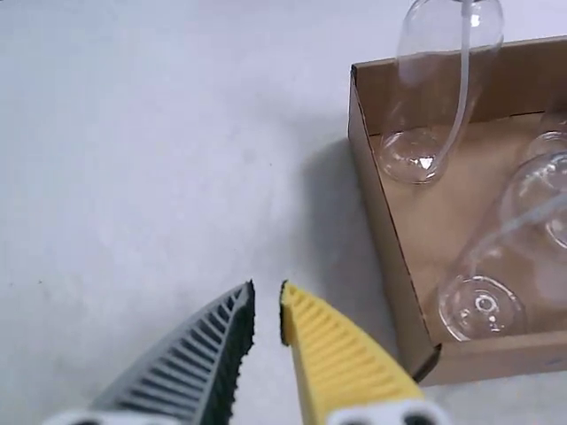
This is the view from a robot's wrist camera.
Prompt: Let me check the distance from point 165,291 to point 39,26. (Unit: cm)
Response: 25.5 cm

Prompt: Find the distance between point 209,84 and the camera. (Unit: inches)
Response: 11.1 in

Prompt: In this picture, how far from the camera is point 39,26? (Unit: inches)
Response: 12.8 in

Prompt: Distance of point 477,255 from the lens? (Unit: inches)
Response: 8.3 in

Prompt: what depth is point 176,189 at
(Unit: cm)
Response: 24.2 cm

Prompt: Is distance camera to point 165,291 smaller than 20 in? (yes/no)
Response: yes

